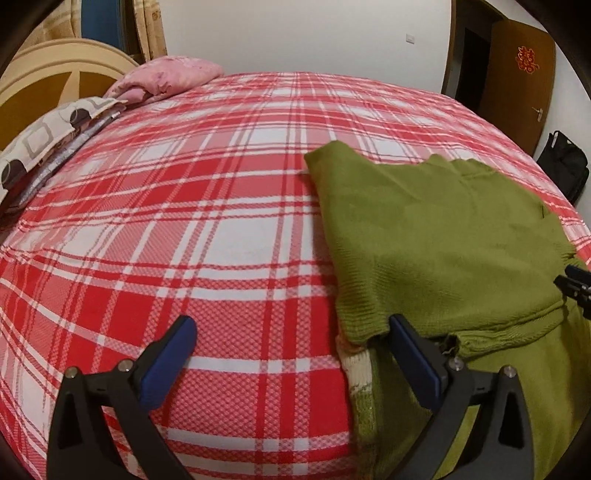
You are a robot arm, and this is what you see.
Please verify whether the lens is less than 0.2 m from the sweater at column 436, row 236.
yes
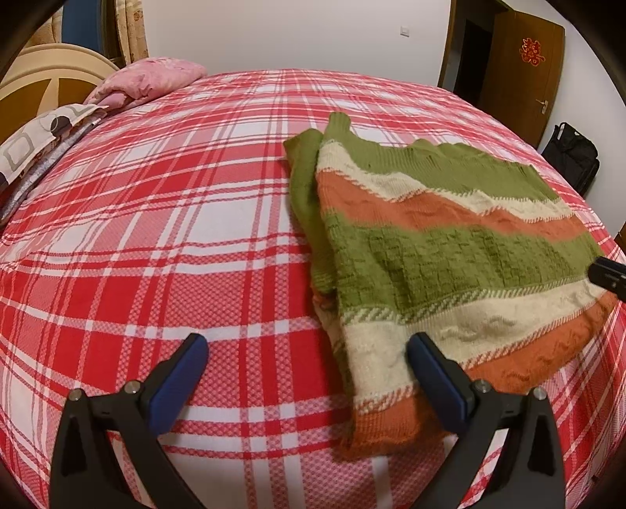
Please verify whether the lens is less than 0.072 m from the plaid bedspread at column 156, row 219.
no
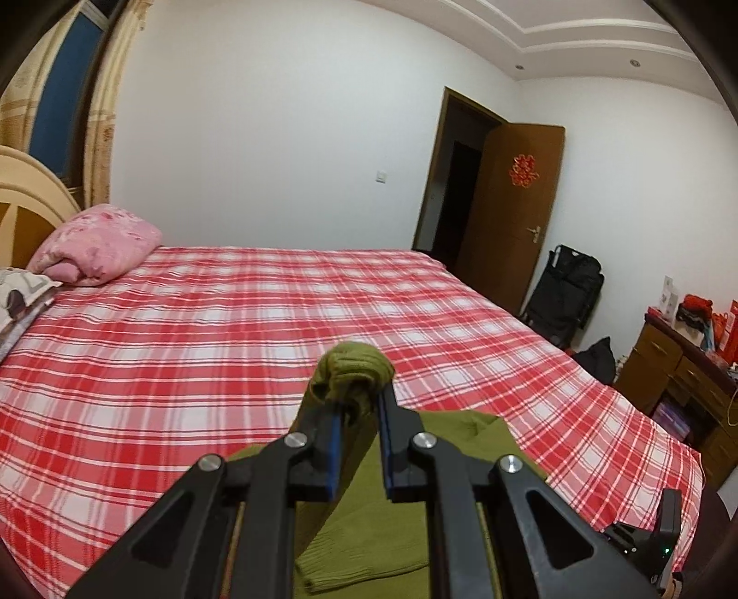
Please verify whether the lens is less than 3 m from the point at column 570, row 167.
yes
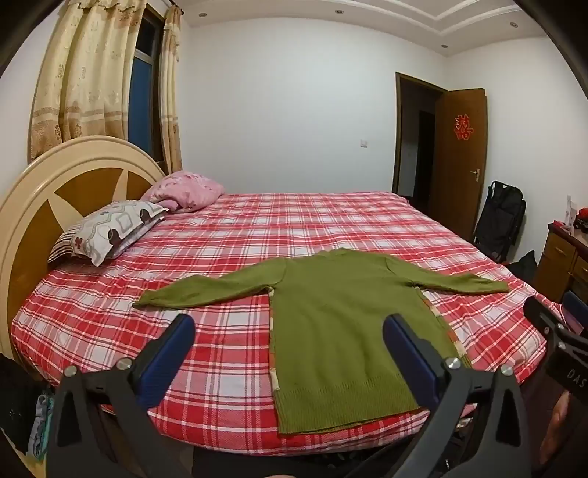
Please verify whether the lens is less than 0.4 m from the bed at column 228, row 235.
no
